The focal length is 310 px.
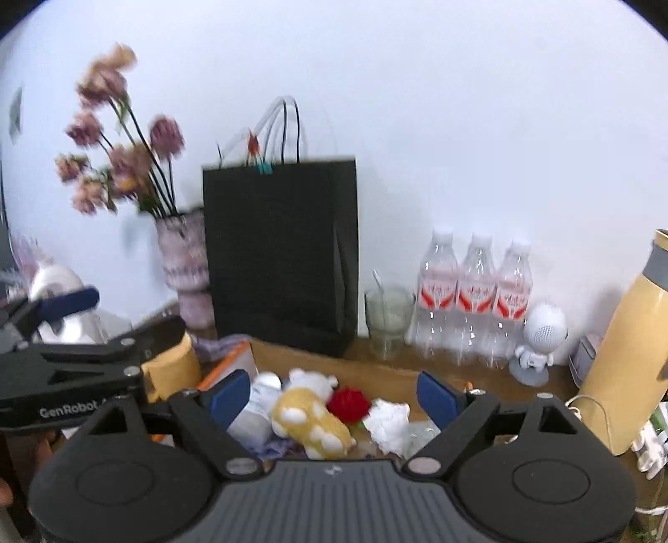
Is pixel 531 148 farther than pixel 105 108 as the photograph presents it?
No

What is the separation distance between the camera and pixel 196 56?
17.67 inches

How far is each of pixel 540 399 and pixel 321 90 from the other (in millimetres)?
522

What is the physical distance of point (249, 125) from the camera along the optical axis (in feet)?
1.615

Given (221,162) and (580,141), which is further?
(221,162)

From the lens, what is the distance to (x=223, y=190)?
454 mm

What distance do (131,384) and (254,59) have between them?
0.581 meters

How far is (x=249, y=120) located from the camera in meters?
0.488

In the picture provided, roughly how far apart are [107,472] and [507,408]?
10.7 cm

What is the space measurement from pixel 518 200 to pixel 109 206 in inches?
28.37

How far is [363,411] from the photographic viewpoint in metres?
0.387

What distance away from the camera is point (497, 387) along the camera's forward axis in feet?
1.463

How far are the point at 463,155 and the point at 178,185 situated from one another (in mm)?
584

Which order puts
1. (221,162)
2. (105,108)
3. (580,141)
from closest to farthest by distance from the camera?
(580,141) < (221,162) < (105,108)

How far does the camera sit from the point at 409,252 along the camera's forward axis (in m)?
0.503

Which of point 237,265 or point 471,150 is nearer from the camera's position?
point 471,150

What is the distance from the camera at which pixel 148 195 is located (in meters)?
0.447

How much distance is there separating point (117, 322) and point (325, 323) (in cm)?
92.7

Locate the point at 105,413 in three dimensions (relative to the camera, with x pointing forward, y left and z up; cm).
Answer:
(6.6, 6.6, -3.2)

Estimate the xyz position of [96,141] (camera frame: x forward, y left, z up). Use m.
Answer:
(0.407, 0.462, 0.308)

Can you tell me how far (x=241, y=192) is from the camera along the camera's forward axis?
446mm

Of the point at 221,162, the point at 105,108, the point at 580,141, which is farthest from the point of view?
the point at 105,108

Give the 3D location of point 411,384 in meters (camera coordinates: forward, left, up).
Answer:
(0.394, -0.102, -0.111)
